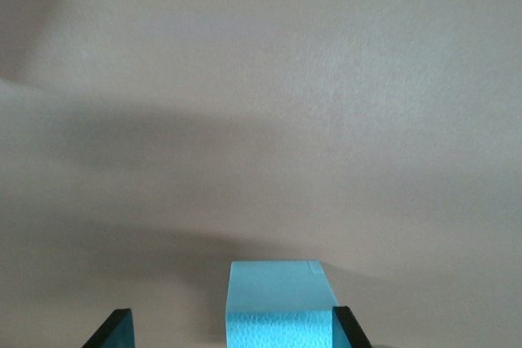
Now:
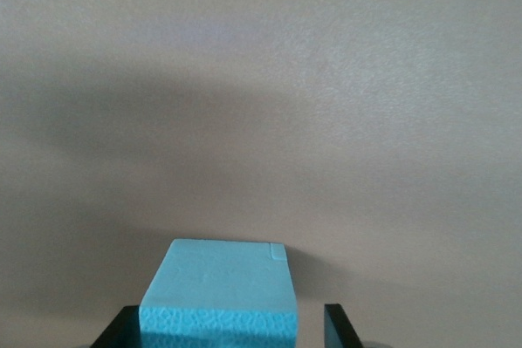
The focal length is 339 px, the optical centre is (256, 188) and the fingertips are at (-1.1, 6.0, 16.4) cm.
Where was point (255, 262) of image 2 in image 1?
[300, 276]
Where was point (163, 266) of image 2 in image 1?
[232, 283]
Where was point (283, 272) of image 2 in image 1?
[323, 282]
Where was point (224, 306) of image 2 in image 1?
[286, 310]
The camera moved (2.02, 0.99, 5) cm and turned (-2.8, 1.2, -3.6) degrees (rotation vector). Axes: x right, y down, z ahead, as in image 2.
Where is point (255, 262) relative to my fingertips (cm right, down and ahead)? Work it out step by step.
Match in image 1: (300, 276)
Lens distortion: small
Corrected for the turn = (300, 276) rotated by (2.8, -1.2, 3.6) degrees = (287, 261)
Disparity in x = 287 - 255 = 32 px
Pixels from centre = 287 - 256 = 31 px
Depth = (focal length · move right - pixels from centre · move ahead) / disparity = (339 · 2.02 - 31 · 5) / 32 = (684.78 - 155) / 32 = 529.78 / 32 = 16.6 cm
Right of the camera = (x - centre x) · depth / focal length = (255 - 256) · 16.6 / 339 = 0.0 cm
Down from the camera = (y - centre y) · depth / focal length = (262 - 188) · 16.6 / 339 = 3.6 cm
From the fingertips = (right, down, depth) - fingertips = (0.0, 3.6, 16.6) - (-1.1, 6.0, 16.4) = (1.1, -2.4, 0.2) cm
Is that point where the fingertips would close? no
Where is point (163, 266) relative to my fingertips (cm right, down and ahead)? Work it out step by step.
Match in image 1: (232, 283)
Lens distortion: small
Corrected for the turn = (232, 283) rotated by (2.8, -1.2, 3.6) degrees = (220, 264)
Disparity in x = 220 - 163 = 57 px
Pixels from centre = 220 - 256 = -36 px
Depth = (focal length · move right - pixels from centre · move ahead) / disparity = (339 · 2.02 - (-36) · 5) / 57 = (684.78 - (-180)) / 57 = 864.78 / 57 = 15.2 cm
Right of the camera = (x - centre x) · depth / focal length = (163 - 256) · 15.2 / 339 = -4.2 cm
Down from the camera = (y - centre y) · depth / focal length = (266 - 188) · 15.2 / 339 = 3.5 cm
From the fingertips = (right, down, depth) - fingertips = (-4.2, 3.5, 15.2) - (-1.1, 6.0, 16.4) = (-3.1, -2.5, -1.2) cm
Is that point where the fingertips would close? no
